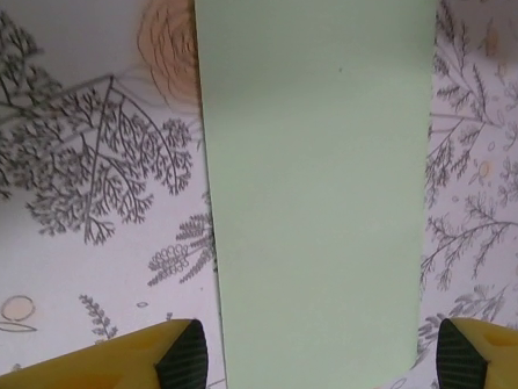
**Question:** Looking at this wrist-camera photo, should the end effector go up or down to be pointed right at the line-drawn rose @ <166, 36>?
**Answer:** Up.

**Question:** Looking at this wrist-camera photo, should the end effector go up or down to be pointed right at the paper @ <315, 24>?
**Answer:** Up.

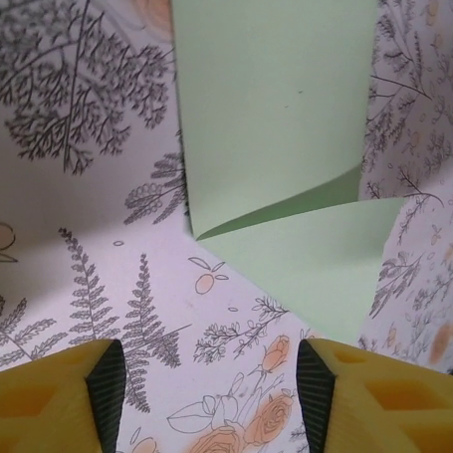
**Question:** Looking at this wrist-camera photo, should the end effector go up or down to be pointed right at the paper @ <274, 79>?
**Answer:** Up.

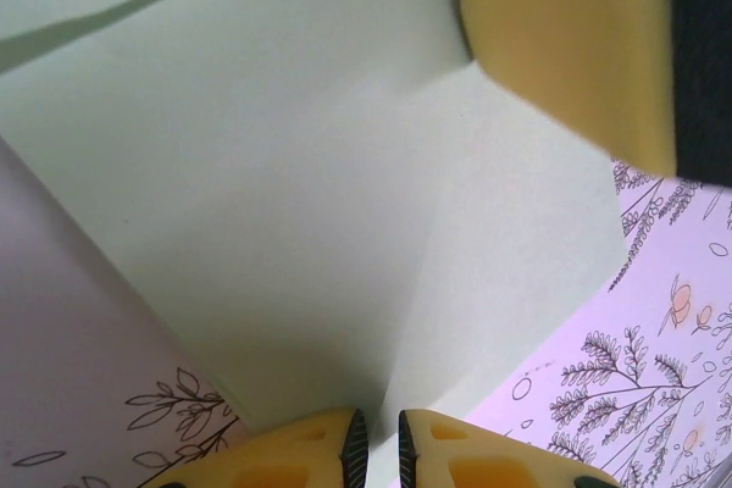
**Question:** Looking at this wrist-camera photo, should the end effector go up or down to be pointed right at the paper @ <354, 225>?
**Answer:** Up.

